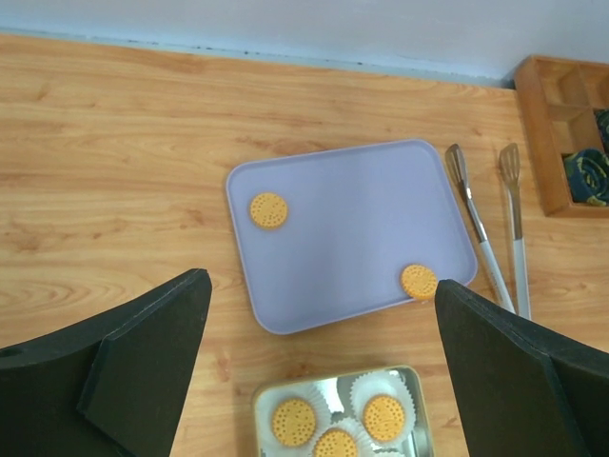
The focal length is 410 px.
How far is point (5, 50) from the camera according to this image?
0.53 meters

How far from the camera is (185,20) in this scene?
557 mm

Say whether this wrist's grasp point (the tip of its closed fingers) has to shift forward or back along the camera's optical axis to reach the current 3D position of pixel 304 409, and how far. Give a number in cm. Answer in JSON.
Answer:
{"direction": "forward", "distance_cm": 29.9}

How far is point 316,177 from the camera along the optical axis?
55.2cm

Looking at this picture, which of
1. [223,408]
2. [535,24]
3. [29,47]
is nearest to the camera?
[223,408]

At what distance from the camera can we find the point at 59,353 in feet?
0.24

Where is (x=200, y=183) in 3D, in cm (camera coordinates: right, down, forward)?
(-13.1, -5.7, 52.4)

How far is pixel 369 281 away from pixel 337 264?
1.85 inches

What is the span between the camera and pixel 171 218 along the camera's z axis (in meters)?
0.50

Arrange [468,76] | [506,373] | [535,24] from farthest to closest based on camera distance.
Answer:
1. [468,76]
2. [535,24]
3. [506,373]

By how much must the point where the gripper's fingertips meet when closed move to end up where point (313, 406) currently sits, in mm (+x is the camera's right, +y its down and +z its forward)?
(4, 176, 301)

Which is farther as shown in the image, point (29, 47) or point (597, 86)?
point (597, 86)

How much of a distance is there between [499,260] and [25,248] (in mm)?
595

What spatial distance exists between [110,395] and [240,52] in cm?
60.9

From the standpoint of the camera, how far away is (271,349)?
0.48 m

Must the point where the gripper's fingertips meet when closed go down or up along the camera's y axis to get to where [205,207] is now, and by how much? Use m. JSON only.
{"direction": "up", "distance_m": 0.046}

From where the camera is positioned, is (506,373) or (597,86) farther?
(597,86)

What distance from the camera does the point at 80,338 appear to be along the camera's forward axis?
0.282 ft

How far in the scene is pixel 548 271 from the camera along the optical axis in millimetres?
579

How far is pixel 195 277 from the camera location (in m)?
0.14

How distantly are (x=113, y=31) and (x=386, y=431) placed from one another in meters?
0.62

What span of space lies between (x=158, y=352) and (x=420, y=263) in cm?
47.5

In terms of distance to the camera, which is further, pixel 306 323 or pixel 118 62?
pixel 118 62

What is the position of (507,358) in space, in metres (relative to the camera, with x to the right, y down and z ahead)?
(0.045, 0.029, 0.088)

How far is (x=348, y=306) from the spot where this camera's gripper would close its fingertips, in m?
0.37

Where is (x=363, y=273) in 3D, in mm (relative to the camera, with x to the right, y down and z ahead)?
(76, 58, 523)

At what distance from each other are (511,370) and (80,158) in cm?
53.8
